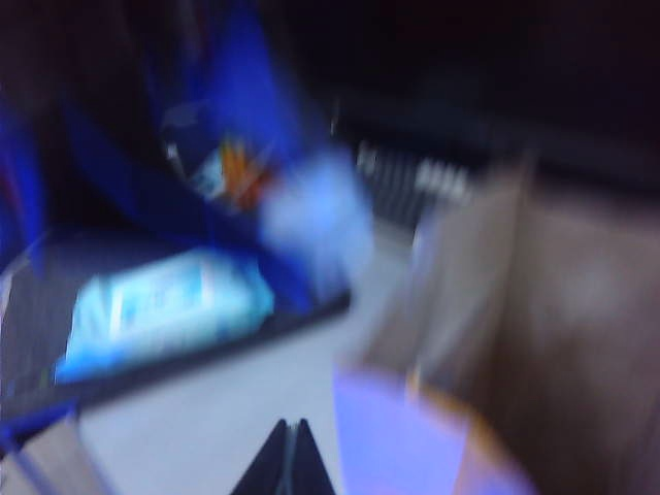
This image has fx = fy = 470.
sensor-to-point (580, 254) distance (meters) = 0.23
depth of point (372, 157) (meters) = 0.76
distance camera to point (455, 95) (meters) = 0.50
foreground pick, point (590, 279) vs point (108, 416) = point (590, 279)
